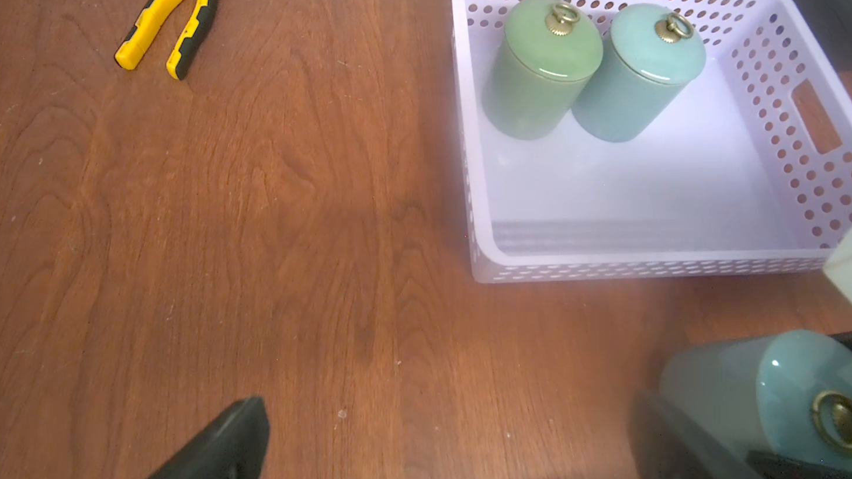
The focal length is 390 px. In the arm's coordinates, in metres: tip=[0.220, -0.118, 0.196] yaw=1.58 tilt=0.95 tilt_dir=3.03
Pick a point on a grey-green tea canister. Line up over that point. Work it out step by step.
Grey-green tea canister: at (551, 51)
Going straight down, the gripper lands at: (403, 403)
Gap right in the image ≈ 0.092 m
Gap up in the image ≈ 0.218 m
Image right, in the arm's axes = (cos(yaw), sin(yaw)) = (cos(1.58), sin(1.58)) = (-0.009, 1.000)
Image up, in the arm's axes = (-sin(yaw), cos(yaw)) = (-1.000, -0.009)
Move = gap right · image right + gap up · image up = 0.092 · (-0.009, 1.000) + 0.218 · (-1.000, -0.009) = (-0.219, 0.090) m
New position = tip + move = (0.220, -0.118) + (-0.219, 0.090) = (0.001, -0.028) m
Distance to move = √((-0.219)² + 0.090²) = 0.237 m
Lined up already (within 0.02 m)? 0.237 ≥ 0.02, so no
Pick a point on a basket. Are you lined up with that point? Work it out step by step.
Basket: at (723, 194)
Going straight down, the gripper lands at: (403, 403)
Gap right in the image ≈ 0.293 m
Gap up in the image ≈ 0.162 m
Image right, in the arm's axes = (cos(yaw), sin(yaw)) = (cos(1.58), sin(1.58)) = (-0.009, 1.000)
Image up, in the arm's axes = (-sin(yaw), cos(yaw)) = (-1.000, -0.009)
Move = gap right · image right + gap up · image up = 0.293 · (-0.009, 1.000) + 0.162 · (-1.000, -0.009) = (-0.165, 0.292) m
New position = tip + move = (0.220, -0.118) + (-0.165, 0.292) = (0.055, 0.174) m
Distance to move = √((-0.165)² + 0.292²) = 0.335 m
Lined up (within 0.02 m)? 0.335 ≥ 0.02, so no
